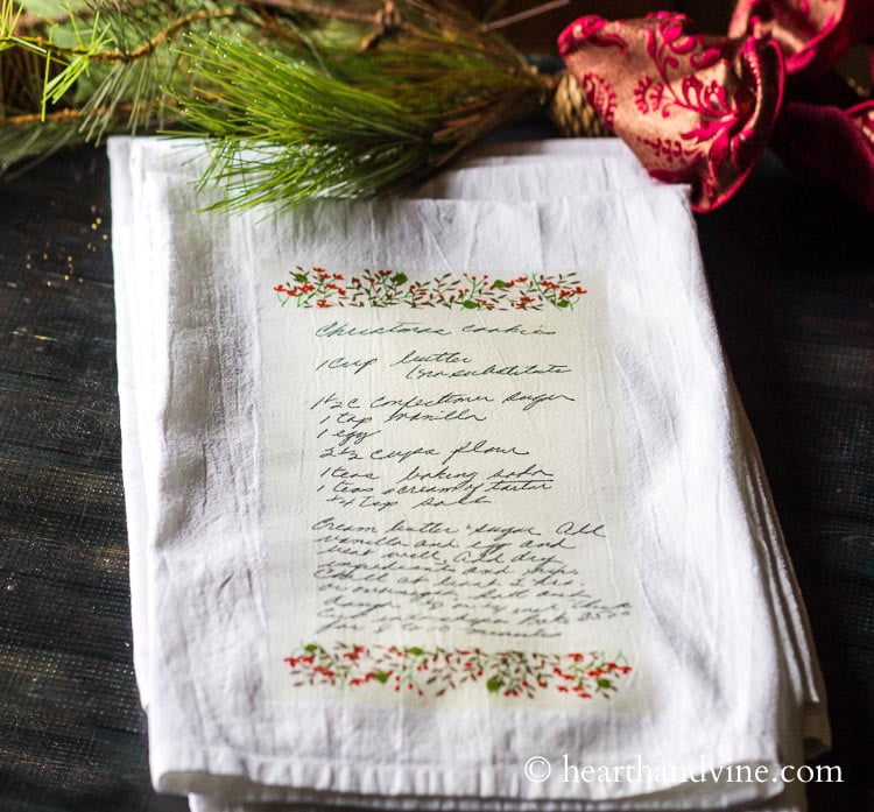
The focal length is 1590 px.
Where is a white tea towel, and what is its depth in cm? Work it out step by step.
Location: (646, 508)
Edge pixels: (156, 382), (767, 601)
Size in the image = √((767 - 156)² + (601 - 382)²) = 649 px
Actual size ≈ 34.8 cm
Distance from the camera = focal length × actual size / size in the image = 1590 × 34.8 / 649 = 85.3 cm
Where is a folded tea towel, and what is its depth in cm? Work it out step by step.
Location: (444, 503)
Edge pixels: (118, 270), (800, 754)
Size in the image = √((800 - 118)² + (754 - 270)²) = 836 px
Actual size ≈ 43.3 cm
Distance from the camera = focal length × actual size / size in the image = 1590 × 43.3 / 836 = 82.4 cm
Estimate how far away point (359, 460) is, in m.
0.840
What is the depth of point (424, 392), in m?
0.869
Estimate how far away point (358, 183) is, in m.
0.947
